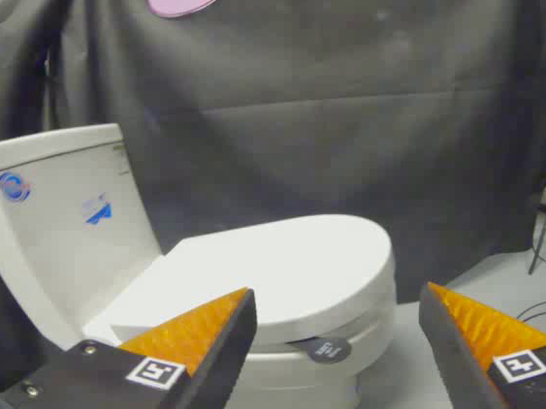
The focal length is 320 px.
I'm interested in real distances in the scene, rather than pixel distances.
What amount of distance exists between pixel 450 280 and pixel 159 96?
44.88 inches

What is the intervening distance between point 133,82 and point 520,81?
1.133 metres

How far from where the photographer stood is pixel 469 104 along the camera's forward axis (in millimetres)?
683

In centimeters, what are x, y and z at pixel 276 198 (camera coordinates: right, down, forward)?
(1.0, -1.9, 86.0)

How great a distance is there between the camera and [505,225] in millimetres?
864

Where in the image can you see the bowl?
(302, 384)

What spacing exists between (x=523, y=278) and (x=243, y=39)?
4.041ft

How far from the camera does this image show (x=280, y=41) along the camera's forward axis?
2.359ft

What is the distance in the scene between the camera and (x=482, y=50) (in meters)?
0.620

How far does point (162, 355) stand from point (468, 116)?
88.0 cm

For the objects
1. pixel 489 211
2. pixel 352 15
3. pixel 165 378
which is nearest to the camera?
pixel 165 378

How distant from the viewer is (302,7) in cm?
67.5

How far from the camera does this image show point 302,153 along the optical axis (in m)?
0.807

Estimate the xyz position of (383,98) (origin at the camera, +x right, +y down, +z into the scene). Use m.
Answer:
(0.274, -0.309, 0.729)

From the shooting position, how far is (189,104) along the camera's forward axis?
2.644ft

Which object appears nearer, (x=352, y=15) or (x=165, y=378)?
(x=165, y=378)

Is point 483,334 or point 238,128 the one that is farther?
point 238,128

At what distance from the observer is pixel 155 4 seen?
0.706 m
